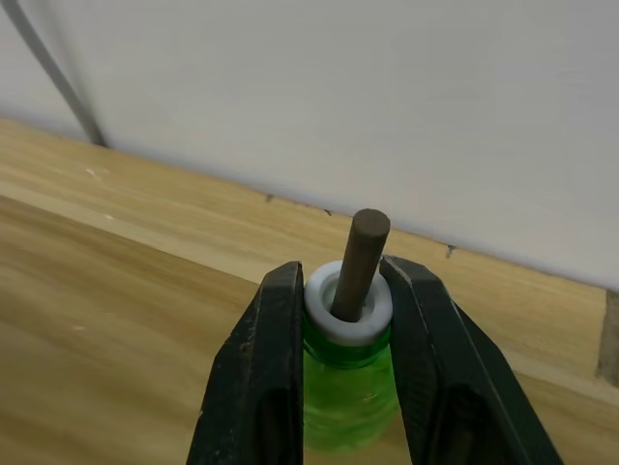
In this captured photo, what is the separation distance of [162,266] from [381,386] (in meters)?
0.144

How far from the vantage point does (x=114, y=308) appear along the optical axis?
18.4cm

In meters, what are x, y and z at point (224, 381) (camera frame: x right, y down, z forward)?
(-0.014, 0.024, 0.063)

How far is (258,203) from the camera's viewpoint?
226 millimetres

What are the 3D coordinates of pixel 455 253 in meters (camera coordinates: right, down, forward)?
(0.077, 0.010, 0.201)

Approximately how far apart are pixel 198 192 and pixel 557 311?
205 mm

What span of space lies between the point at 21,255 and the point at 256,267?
13.2 centimetres

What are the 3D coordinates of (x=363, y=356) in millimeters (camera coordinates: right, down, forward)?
(12, 28, 85)

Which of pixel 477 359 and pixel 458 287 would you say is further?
pixel 458 287

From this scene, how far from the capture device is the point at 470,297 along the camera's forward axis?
7.30 inches

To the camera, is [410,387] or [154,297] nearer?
[410,387]

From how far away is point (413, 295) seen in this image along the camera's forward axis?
0.076m

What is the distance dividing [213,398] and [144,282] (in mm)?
150

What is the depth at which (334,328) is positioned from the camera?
0.082 meters

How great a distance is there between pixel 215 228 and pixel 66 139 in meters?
0.148

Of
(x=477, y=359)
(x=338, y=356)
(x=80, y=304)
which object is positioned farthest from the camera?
(x=80, y=304)

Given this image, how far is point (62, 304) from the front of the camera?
0.612ft

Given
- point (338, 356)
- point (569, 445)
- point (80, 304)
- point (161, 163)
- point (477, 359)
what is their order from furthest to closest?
point (161, 163)
point (80, 304)
point (569, 445)
point (338, 356)
point (477, 359)

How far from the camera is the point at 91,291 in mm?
191

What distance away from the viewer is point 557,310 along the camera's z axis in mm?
179

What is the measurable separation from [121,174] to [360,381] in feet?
0.714

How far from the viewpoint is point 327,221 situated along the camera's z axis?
217 mm

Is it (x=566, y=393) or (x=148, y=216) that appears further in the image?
(x=148, y=216)
